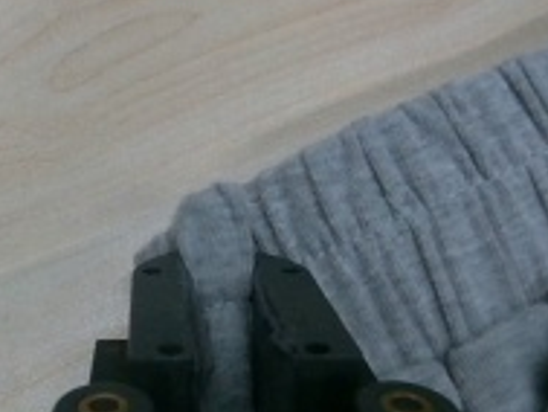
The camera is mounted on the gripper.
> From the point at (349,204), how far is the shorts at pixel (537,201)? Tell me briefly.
Roughly 3.3cm in a straight line.
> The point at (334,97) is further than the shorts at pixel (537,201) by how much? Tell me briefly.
Just about 2.8cm.
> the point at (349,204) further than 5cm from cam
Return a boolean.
True
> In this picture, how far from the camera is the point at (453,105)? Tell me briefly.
The point at (453,105) sits about 12.6cm away.
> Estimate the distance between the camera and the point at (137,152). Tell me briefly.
Approximately 13.0cm.
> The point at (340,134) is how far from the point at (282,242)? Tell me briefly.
Somewhere around 2.7cm.
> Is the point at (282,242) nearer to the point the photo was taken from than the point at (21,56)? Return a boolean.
True
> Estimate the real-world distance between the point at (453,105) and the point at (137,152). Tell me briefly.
They're about 6.1cm apart.
